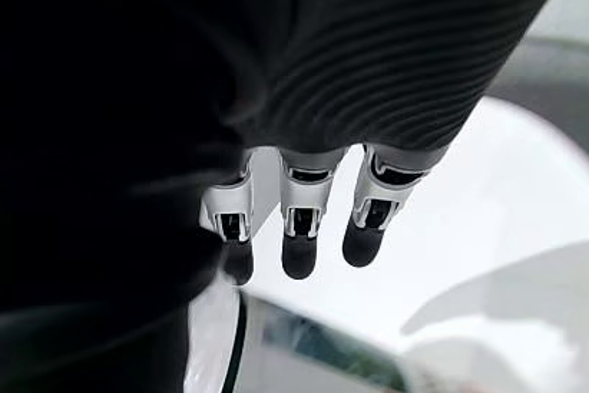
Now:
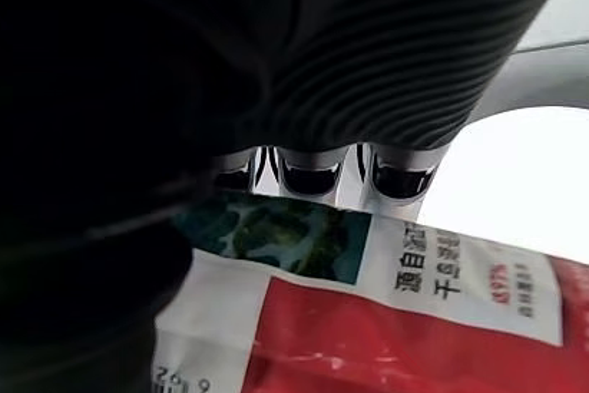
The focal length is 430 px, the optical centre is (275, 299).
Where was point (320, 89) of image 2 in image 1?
on the gripper
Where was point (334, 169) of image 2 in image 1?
on the gripper
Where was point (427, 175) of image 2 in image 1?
on the gripper
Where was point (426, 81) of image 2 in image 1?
on the gripper
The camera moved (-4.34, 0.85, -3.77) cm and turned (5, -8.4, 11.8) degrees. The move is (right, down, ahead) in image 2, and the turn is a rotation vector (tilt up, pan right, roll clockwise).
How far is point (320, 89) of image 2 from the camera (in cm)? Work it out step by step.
Same point in image 1: it moves with the camera, so can't triangulate
Estimated depth ≈ 6.2 cm
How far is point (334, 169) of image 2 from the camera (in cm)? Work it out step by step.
Same point in image 1: it moves with the camera, so can't triangulate
Estimated depth ≈ 11.5 cm
